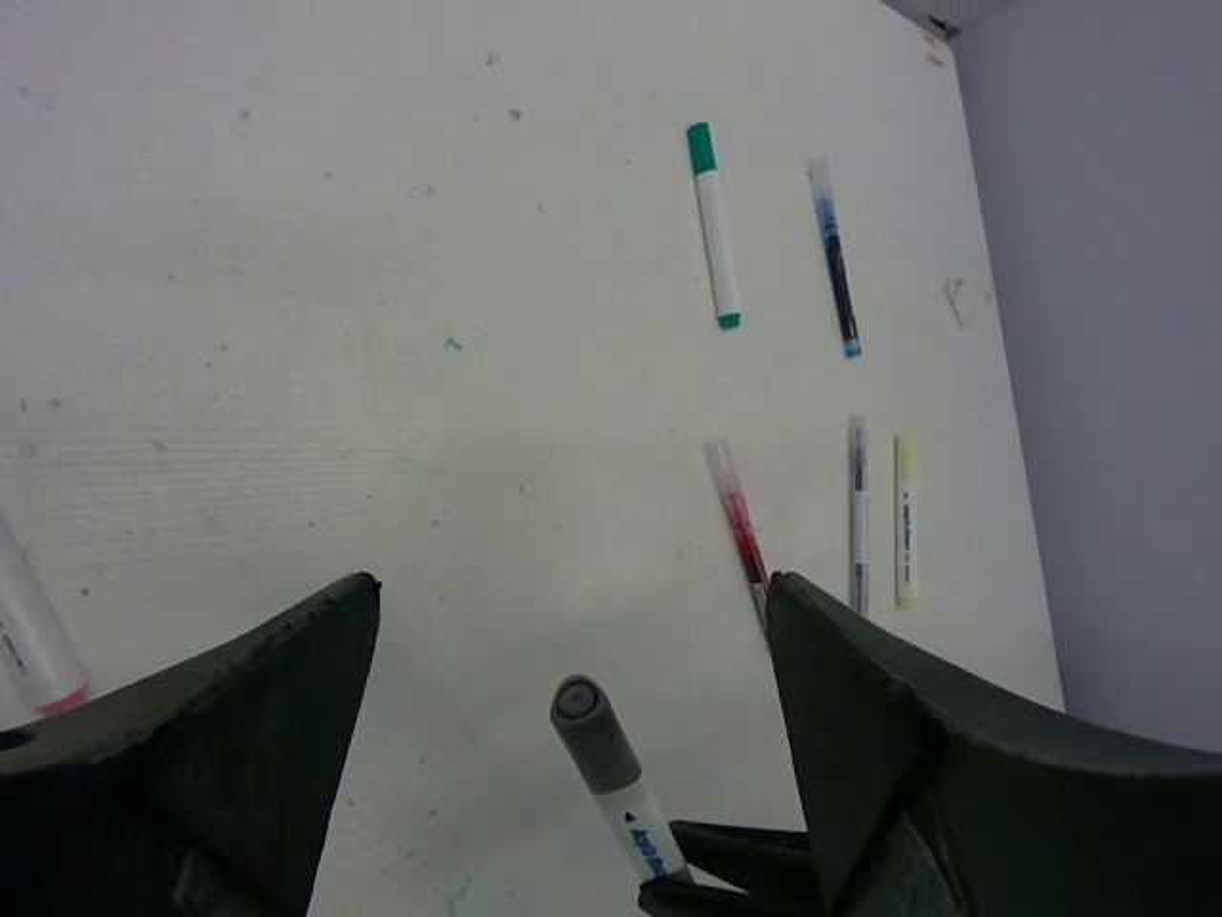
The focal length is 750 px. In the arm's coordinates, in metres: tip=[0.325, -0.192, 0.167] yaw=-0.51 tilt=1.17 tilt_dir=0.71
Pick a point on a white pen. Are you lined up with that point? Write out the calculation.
White pen: pixel (860, 505)
Where the gripper would land if it went straight down: (322, 600)
Offset right in the picture ≈ 0.344 m
Offset up in the picture ≈ 0.067 m
Picture right, in the arm's axes = (cos(yaw), sin(yaw)) = (cos(-0.51), sin(-0.51)) = (0.873, -0.488)
Picture up, in the arm's axes = (-sin(yaw), cos(yaw)) = (0.488, 0.873)
Move = offset right · picture right + offset up · picture up = 0.344 · (0.873, -0.488) + 0.067 · (0.488, 0.873) = (0.333, -0.109) m
Goal = tip + move = (0.325, -0.192) + (0.333, -0.109) = (0.658, -0.301) m
Length of the move = √(0.333² + (-0.109)²) = 0.350 m
Lined up (within 0.02 m)? 0.350 ≥ 0.02, so no
